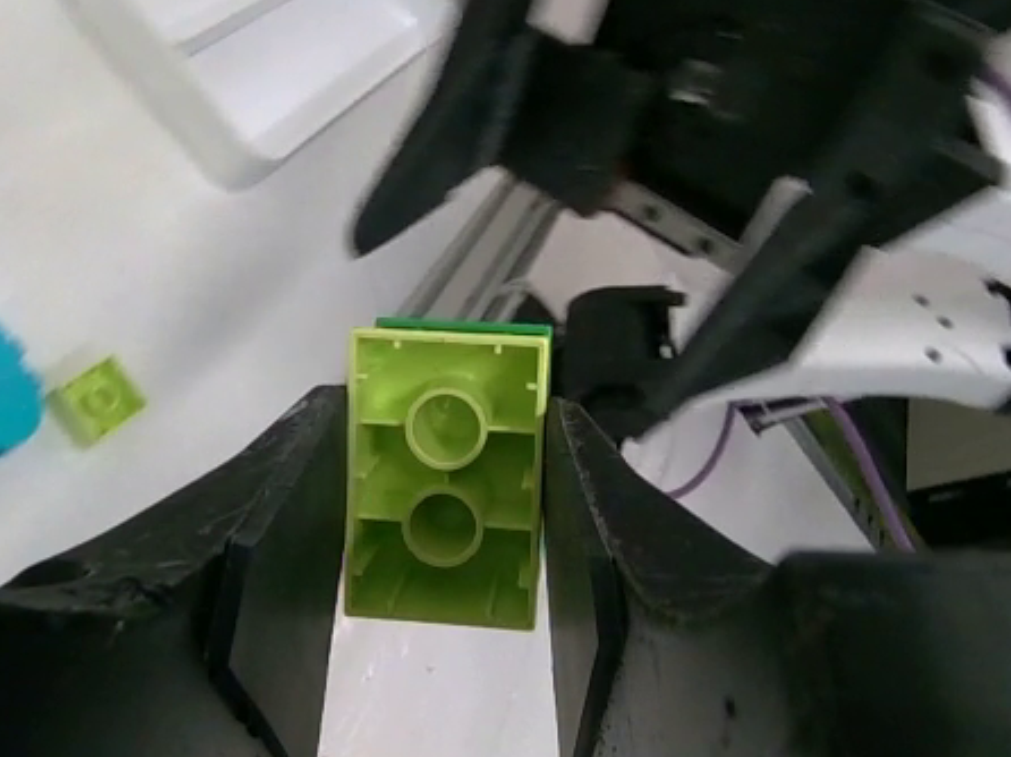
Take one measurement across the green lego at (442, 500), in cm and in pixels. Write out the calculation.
True span ≈ 4.6 cm
Opposite edges: (436, 622), (451, 330)
Apparent span = √((451 - 436)² + (622 - 330)²) = 292 px
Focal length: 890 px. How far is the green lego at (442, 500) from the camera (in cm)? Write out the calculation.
Depth = focal length × true span / apparent span = 890 × 4.6 / 292 = 14.0 cm
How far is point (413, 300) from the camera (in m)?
0.62
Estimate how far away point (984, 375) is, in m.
0.49
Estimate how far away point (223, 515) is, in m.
0.09
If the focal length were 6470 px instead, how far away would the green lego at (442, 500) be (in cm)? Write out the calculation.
Depth = focal length × true span / apparent span = 6470 × 4.6 / 292 = 101.9 cm
